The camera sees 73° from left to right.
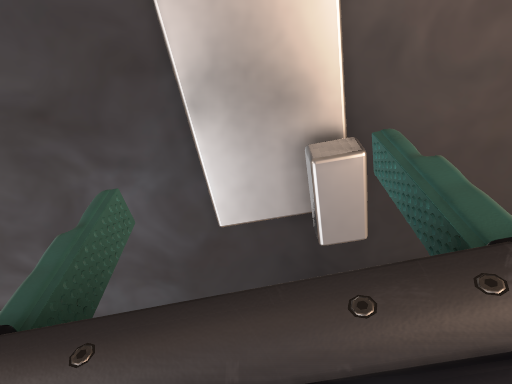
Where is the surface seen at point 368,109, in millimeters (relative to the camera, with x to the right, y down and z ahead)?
(65, -48, 200)

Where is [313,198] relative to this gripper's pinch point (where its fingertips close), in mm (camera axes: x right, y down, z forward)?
(37, 9, 40)

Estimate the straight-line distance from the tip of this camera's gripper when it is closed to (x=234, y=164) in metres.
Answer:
0.059

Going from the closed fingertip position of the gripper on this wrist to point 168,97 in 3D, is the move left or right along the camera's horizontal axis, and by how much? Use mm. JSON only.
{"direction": "left", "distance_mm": 45}

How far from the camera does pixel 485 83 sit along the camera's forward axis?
7.66 inches

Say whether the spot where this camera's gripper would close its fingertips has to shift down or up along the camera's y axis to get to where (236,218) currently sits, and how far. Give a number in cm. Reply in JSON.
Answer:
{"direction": "down", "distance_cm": 2.3}

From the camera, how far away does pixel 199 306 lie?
66 millimetres

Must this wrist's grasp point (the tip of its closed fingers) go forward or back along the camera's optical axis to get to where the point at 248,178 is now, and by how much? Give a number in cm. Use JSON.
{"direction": "forward", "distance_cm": 6.2}

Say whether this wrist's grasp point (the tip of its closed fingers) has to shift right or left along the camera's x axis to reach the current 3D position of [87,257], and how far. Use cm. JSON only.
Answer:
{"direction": "left", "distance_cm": 5.4}

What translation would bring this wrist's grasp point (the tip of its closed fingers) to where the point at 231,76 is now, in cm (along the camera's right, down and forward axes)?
(-0.9, -5.6, 3.0)

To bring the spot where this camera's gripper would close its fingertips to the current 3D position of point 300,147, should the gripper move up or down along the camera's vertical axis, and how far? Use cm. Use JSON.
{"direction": "up", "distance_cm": 2.1}

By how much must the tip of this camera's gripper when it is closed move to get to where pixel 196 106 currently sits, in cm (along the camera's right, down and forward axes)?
(-2.8, -4.2, 3.8)

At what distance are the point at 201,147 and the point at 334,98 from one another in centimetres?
8.1

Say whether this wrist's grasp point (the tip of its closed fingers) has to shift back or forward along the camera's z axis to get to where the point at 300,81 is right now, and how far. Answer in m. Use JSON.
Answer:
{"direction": "forward", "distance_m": 0.032}

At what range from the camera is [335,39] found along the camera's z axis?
17.5 cm

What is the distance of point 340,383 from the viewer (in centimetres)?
4.8

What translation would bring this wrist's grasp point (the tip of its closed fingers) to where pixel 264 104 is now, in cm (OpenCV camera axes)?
(0.9, -4.3, 3.8)

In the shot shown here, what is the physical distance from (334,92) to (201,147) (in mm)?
82

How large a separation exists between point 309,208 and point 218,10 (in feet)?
0.419

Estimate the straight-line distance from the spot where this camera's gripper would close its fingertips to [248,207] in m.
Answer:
0.075
